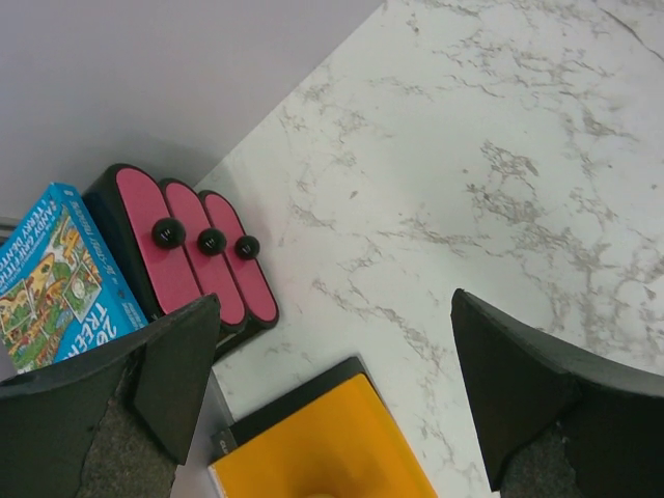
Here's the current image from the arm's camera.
Say whether point (160, 435) is located less than 54 millimeters from the camera that shot this.
Options: No | Yes
No
quick q: point (254, 442) farther from cam than point (11, 154)?
Options: No | Yes
Yes
How much distance separates the camera from point (419, 233)?
Options: 732 millimeters | 1245 millimeters | 430 millimeters
430 millimeters
How far away from the viewer does point (173, 393) sit?
Options: 108 millimeters | 391 millimeters | 205 millimeters | 56 millimeters
108 millimeters
From this vantage point, how far off is point (240, 336)?
Options: 1385 millimeters | 793 millimeters | 453 millimeters
453 millimeters
what depth is point (603, 301) at
Options: 350 millimeters | 627 millimeters | 1121 millimeters
350 millimeters
